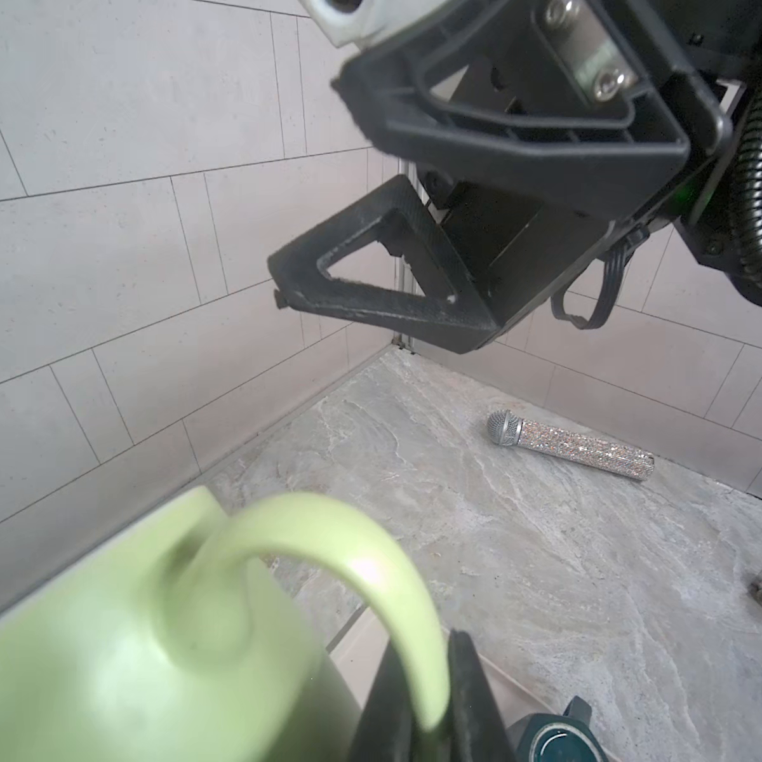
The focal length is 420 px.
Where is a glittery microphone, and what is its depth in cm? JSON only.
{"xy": [571, 446], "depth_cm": 61.4}
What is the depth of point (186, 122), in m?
0.426
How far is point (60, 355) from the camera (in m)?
0.406
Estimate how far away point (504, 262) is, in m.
0.151
